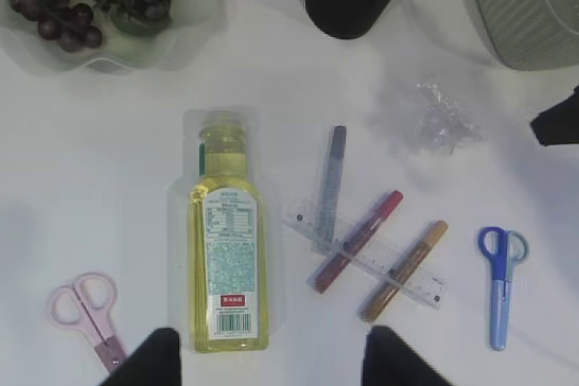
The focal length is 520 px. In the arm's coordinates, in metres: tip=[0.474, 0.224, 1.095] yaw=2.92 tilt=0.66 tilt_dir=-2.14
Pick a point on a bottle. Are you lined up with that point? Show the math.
Bottle: pixel (226, 248)
Going straight down, the gripper lands at: (164, 356)
Offset right in the image ≈ 0.038 m
Offset up in the image ≈ 0.081 m
Image right, in the arm's axes = (cos(yaw), sin(yaw)) = (cos(2.92), sin(2.92)) = (-0.976, 0.220)
Image up, in the arm's axes = (-sin(yaw), cos(yaw)) = (-0.220, -0.976)
Move = offset right * image right + offset up * image up = 0.038 * (-0.976, 0.220) + 0.081 * (-0.220, -0.976) = (-0.055, -0.071) m
Target = tip + move = (0.474, 0.224) + (-0.055, -0.071) = (0.419, 0.153) m
Distance to move = sqrt((-0.055)^2 + (-0.071)^2) = 0.090 m
Lined up (within 0.02 m)? 0.090 >= 0.02, so no
